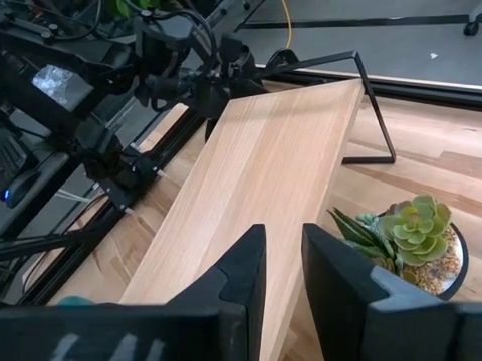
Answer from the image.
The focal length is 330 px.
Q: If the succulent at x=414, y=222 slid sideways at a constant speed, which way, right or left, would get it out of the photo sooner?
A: right
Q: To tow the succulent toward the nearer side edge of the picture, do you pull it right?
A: yes
